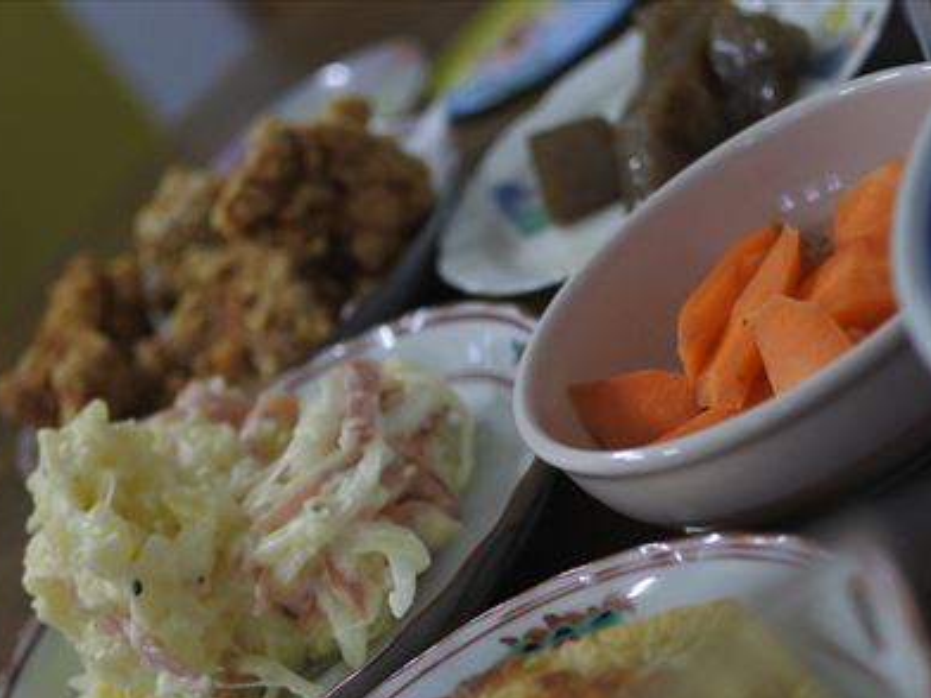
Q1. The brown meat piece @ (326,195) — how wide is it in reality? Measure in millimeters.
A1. 42 millimeters

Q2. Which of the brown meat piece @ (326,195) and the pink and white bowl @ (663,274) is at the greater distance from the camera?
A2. The brown meat piece

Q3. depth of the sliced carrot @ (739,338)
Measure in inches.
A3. 18.4 inches

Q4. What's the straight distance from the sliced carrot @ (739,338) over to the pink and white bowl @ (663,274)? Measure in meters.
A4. 0.048 meters

